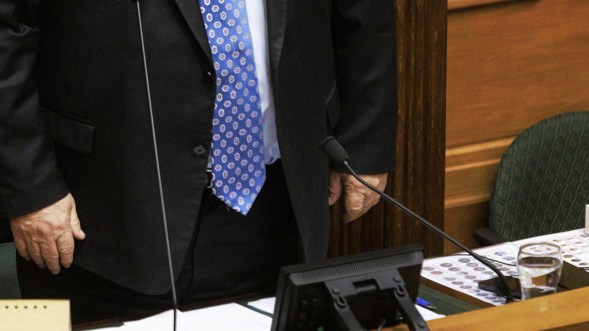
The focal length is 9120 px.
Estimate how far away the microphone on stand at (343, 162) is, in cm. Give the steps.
Edge pixels: (321, 142), (512, 293)
Real size ≈ 30.8 cm
Size in pixels = √((512 - 321)² + (293 - 142)²) = 243 px
Distance = focal length × real size / size in pixels = 9120 × 30.8 / 243 = 1156.0 cm
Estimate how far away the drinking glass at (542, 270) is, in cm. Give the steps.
Edge pixels: (539, 242), (539, 296)
Real size ≈ 6.8 cm
Size in pixels = 296 - 242 = 54 px
Distance = focal length × real size / size in pixels = 9120 × 6.8 / 54 = 1148.4 cm
